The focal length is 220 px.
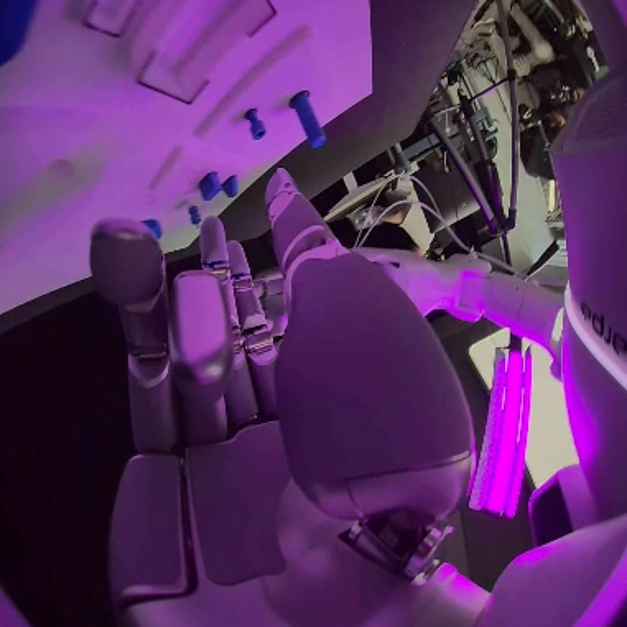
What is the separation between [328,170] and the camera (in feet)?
1.558

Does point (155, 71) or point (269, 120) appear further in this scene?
point (269, 120)

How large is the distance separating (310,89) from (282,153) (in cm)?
10.9

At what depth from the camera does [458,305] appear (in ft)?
1.419

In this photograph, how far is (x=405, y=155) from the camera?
110.0cm

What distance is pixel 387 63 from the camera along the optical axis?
0.179m

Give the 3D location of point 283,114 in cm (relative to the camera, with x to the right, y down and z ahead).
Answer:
(-2.7, -15.5, 17.9)

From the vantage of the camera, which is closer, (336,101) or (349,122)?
(336,101)

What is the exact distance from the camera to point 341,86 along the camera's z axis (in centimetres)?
18.4

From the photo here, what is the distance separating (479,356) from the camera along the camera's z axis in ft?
6.633

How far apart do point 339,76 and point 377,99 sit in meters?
0.130

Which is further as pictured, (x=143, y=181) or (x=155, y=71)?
(x=143, y=181)

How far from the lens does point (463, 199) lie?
1.171m

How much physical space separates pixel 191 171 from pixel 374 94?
0.825 feet

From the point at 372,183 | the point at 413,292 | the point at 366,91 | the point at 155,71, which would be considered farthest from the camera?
the point at 372,183

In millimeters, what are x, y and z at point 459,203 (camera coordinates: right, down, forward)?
(961, -548, 1187)

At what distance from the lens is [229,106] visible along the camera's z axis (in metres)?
0.130

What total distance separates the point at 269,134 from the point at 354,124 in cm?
18.4

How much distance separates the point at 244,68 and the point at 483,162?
72.9 cm

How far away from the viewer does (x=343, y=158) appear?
0.452 metres

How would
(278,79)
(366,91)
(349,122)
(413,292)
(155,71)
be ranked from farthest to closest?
(413,292)
(349,122)
(366,91)
(278,79)
(155,71)

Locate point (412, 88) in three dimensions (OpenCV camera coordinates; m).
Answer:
(0.166, -0.284, 0.261)

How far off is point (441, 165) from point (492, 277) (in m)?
1.099
